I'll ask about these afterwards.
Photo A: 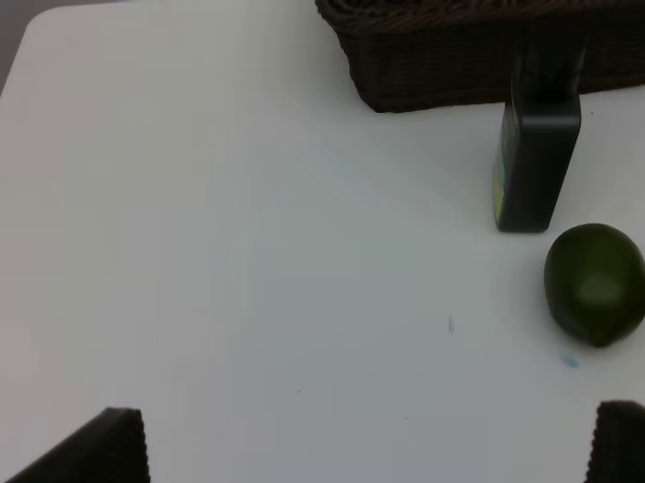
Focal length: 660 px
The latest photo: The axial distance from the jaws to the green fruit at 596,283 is 23 cm.
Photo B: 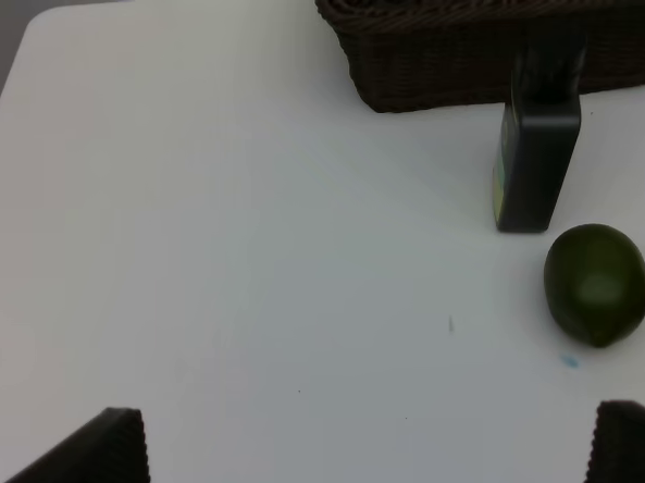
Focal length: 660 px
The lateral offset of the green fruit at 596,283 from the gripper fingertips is 13 cm to the right.
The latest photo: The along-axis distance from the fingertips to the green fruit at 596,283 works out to 23 cm.
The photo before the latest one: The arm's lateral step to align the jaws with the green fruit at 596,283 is 13 cm to the right.
